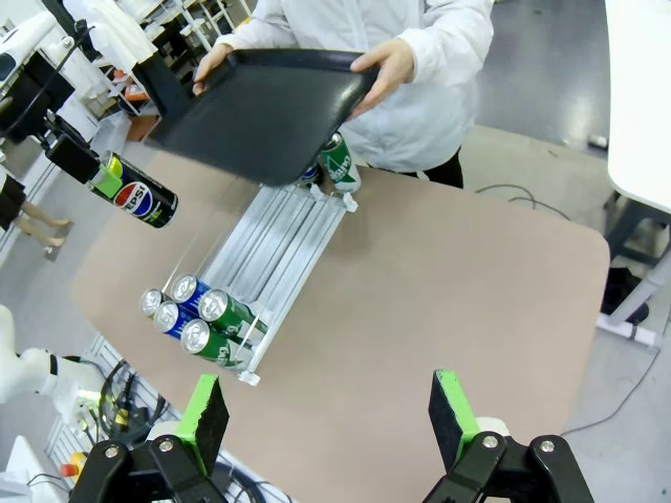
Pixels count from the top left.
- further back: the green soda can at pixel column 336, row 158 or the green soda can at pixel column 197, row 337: green soda can at pixel column 336, row 158
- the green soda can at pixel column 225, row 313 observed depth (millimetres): 531
